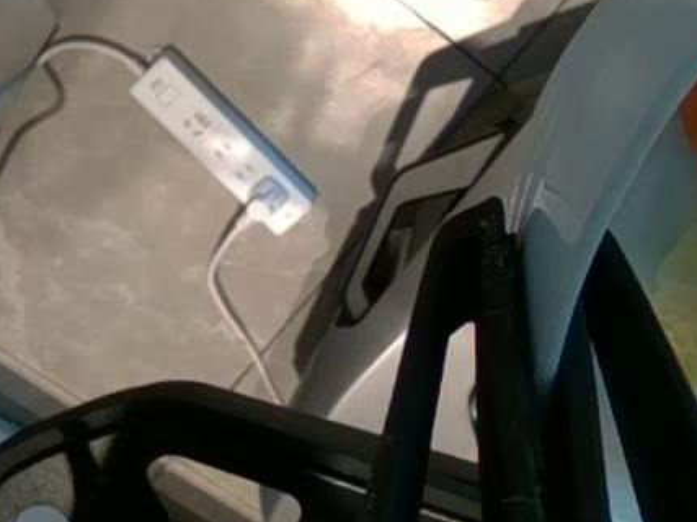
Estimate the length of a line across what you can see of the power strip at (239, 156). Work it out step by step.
Real size ≈ 21.1 cm
Opposite edges: (147, 67), (302, 216)
Size in the image = √((302 - 147)² + (216 - 67)²) = 215 px
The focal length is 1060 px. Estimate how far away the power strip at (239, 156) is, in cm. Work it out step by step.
Distance from the camera = focal length · real size / size in the image = 1060 · 21.1 / 215 = 104.0 cm
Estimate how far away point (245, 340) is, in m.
1.186
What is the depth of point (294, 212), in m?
1.088
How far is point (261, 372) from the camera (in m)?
1.204
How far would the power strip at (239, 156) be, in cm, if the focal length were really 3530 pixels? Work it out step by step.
Distance from the camera = focal length · real size / size in the image = 3530 · 21.1 / 215 = 346.4 cm
